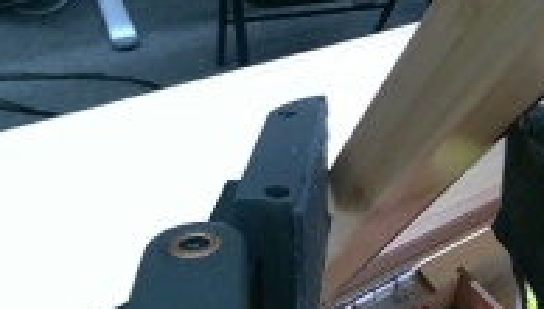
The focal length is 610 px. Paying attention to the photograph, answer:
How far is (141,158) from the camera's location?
1.312 feet

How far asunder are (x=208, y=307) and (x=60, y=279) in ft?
0.940

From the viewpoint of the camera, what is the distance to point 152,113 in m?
0.437

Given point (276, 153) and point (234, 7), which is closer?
point (276, 153)

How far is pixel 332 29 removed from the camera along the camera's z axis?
178.2cm

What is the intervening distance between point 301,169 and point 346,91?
37.5 cm

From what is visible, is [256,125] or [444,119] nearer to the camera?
[444,119]

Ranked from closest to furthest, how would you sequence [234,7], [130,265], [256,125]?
1. [130,265]
2. [256,125]
3. [234,7]

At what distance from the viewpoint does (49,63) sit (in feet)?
5.656

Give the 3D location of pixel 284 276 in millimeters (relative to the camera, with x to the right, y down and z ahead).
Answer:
(2, 16, 80)

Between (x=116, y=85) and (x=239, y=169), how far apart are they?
131.1 cm

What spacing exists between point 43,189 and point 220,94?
0.136 m

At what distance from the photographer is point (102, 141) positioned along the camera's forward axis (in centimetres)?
41.5

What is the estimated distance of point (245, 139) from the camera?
16.23 inches

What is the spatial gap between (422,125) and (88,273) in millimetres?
277

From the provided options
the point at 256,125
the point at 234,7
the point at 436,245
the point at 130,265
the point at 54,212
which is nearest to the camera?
the point at 436,245

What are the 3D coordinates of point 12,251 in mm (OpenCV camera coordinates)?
(-132, 50, 344)

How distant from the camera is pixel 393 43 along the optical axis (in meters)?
0.507

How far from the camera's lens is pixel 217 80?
0.470m

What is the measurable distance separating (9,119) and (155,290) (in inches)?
62.17

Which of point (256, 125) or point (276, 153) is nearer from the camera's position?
point (276, 153)

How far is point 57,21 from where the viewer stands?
1.909 m

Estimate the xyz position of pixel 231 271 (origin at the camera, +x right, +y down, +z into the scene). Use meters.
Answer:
(-0.004, 0.013, 0.068)
